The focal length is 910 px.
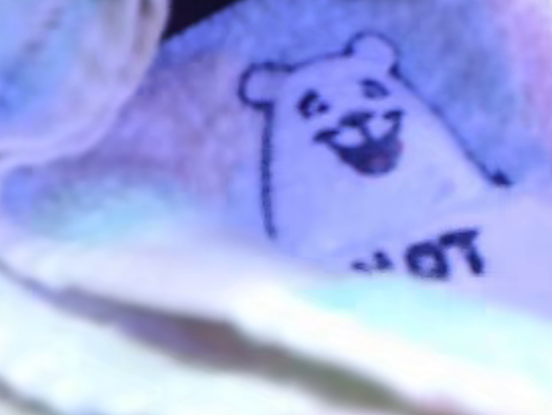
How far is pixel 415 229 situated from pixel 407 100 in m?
0.017

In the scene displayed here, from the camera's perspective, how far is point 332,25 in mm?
114

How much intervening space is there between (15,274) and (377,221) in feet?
0.136

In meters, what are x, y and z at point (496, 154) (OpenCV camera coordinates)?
(0.027, -0.007, 0.113)

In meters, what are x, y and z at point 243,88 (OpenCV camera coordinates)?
(-0.004, -0.015, 0.111)

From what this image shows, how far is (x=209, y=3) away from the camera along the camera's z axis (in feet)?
0.326

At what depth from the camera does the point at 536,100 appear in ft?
0.377

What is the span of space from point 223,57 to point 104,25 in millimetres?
20

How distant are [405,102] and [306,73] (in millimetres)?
13

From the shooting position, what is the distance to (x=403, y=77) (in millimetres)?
114

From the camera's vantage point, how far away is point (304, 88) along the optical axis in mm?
113

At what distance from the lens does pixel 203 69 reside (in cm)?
11.0

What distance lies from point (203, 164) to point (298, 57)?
0.020 metres

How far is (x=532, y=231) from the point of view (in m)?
0.109

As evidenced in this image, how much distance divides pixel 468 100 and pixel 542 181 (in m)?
0.014

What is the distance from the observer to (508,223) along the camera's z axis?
109mm

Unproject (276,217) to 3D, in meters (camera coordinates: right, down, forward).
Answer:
(0.000, 0.001, 0.104)

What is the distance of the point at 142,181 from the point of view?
0.101 meters
